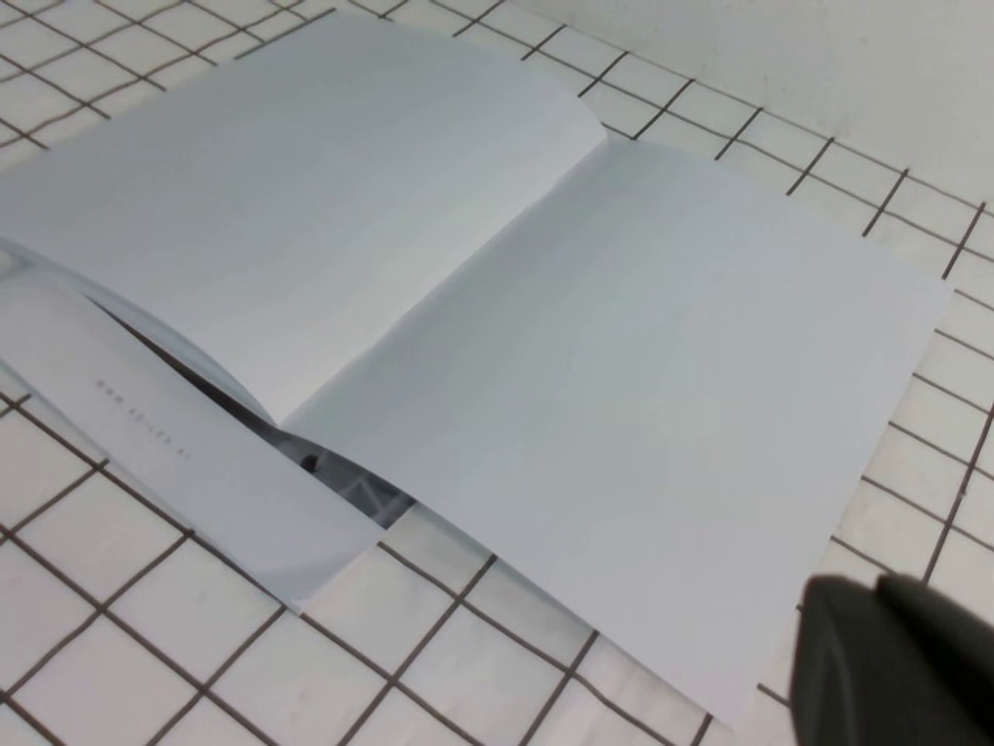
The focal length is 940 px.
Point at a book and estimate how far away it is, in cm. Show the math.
Pixel: (629, 366)
Endpoints: (129, 112), (844, 507)
Apparent span = √((844 − 129)² + (507 − 112)²) = 817 px
Actual span ≈ 41.7 cm
Depth = focal length × actual span ÷ apparent span = 940 × 41.7 ÷ 817 = 48.0 cm
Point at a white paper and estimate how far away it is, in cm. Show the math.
Pixel: (643, 397)
Endpoints: (471, 260), (842, 508)
Apparent span = √((842 − 471)² + (508 − 260)²) = 446 px
Actual span ≈ 21.0 cm
Depth = focal length × actual span ÷ apparent span = 940 × 21.0 ÷ 446 = 44.3 cm
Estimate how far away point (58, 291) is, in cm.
42.8
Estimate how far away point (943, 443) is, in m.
0.438
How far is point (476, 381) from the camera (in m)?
0.421
